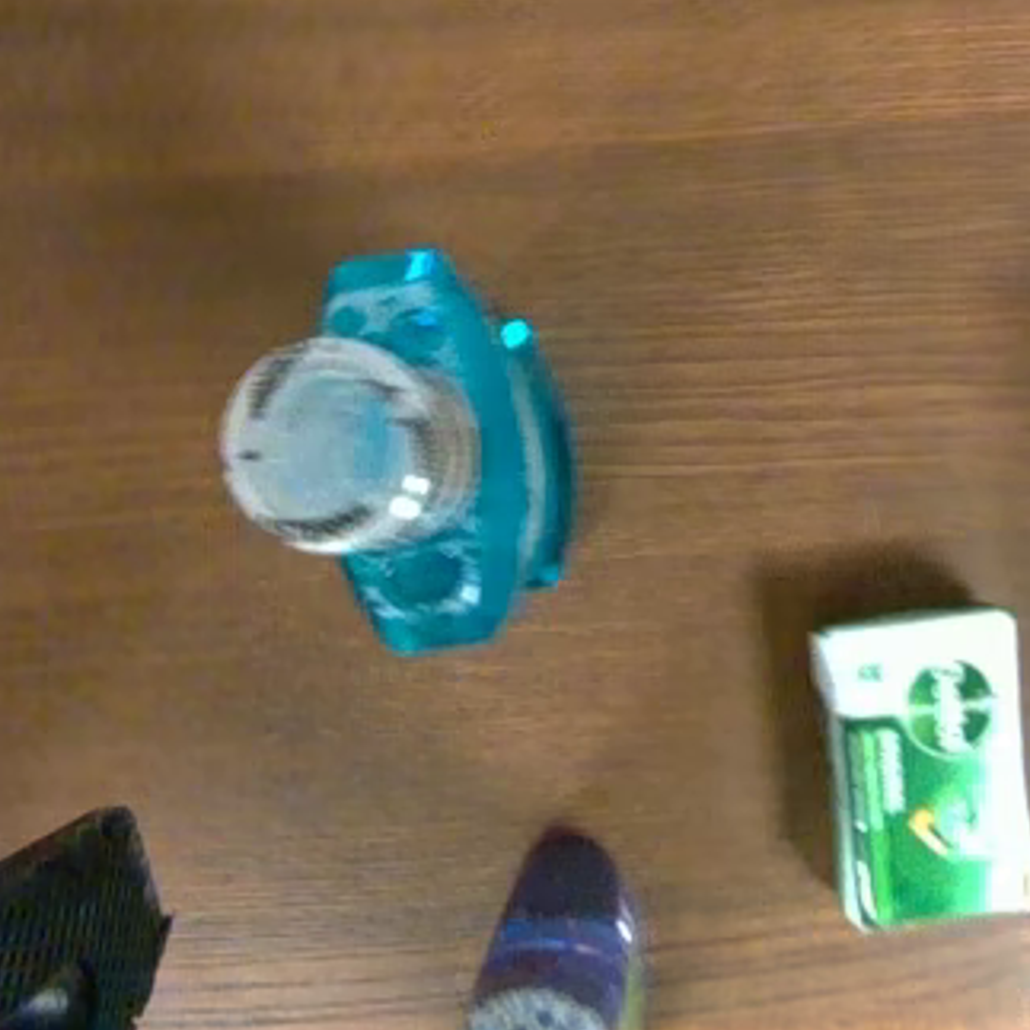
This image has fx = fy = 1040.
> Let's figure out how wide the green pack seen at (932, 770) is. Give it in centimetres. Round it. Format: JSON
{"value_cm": 6}
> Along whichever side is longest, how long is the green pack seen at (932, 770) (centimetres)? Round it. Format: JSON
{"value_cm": 9}
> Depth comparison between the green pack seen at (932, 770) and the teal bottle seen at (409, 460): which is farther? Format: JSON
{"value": "green pack"}
